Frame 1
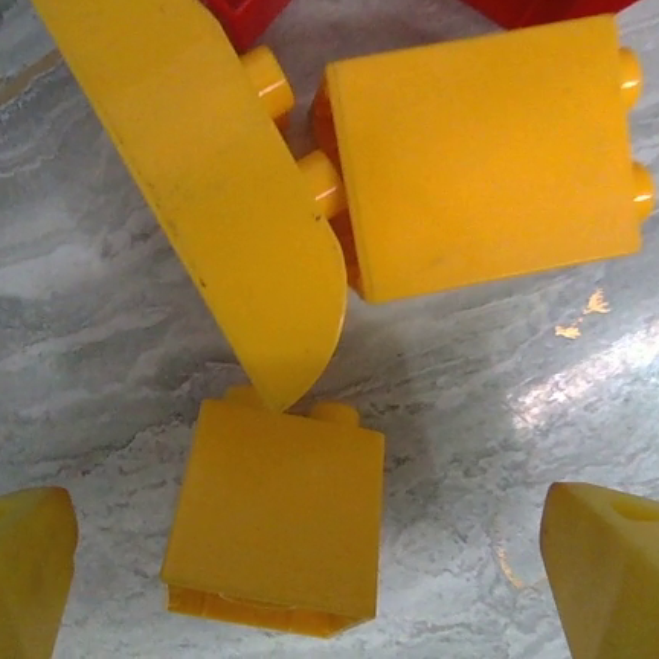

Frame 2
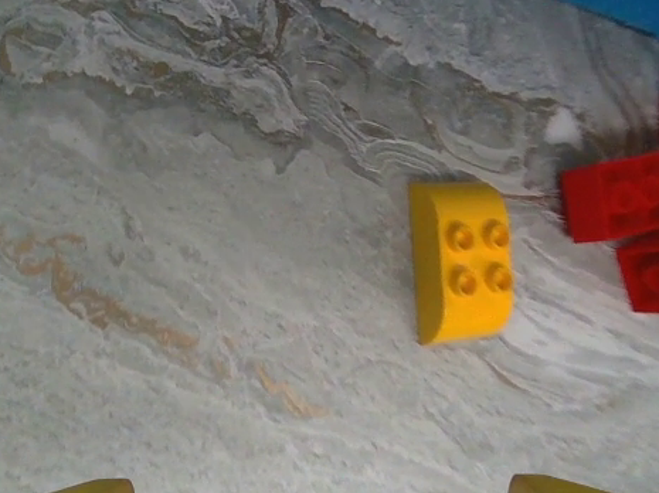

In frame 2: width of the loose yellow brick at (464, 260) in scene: 3.6 cm
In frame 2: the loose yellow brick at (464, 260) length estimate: 6.0 cm
